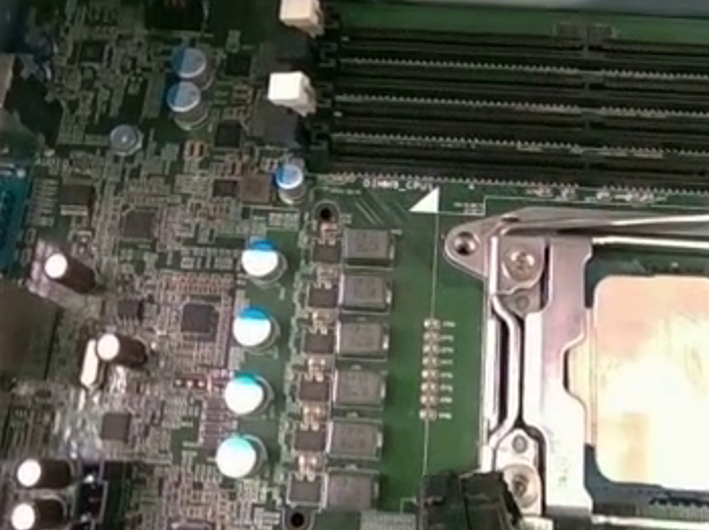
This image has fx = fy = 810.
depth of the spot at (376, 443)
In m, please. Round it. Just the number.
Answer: 0.17
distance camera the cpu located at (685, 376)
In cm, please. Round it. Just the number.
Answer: 16
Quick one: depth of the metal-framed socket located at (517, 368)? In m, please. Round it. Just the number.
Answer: 0.17
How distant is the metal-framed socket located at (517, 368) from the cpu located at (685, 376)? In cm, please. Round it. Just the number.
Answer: 3
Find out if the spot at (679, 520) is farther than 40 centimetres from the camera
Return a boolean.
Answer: False
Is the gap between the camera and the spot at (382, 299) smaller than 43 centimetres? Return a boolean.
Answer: True
